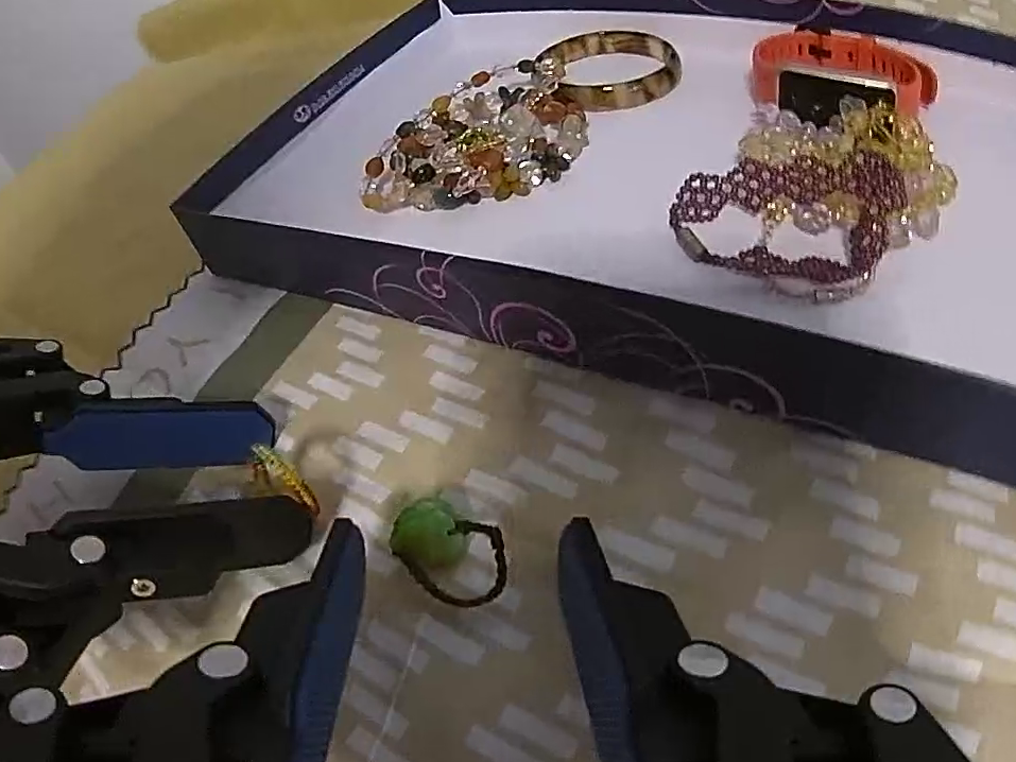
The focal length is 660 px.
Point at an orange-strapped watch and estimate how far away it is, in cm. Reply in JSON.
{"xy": [880, 66], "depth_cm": 19.3}
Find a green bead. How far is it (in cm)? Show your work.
Location: (427, 535)
Endpoints: (395, 518), (467, 547)
Apparent span = √((467 - 395)² + (547 - 518)²) = 78 px
Real span ≈ 1.6 cm
Distance = focal length × real span / apparent span = 660 × 1.6 / 78 = 13.5 cm
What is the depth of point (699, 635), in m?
0.11
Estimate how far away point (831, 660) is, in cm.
9.8
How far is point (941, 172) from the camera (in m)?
0.15
